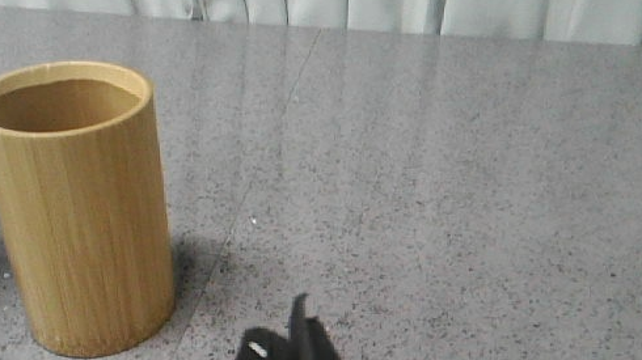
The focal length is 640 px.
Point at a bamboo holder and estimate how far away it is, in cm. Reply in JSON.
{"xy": [66, 134], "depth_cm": 27.1}
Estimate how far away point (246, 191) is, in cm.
47.0
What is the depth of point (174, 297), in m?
0.37
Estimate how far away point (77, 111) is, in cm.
34.3
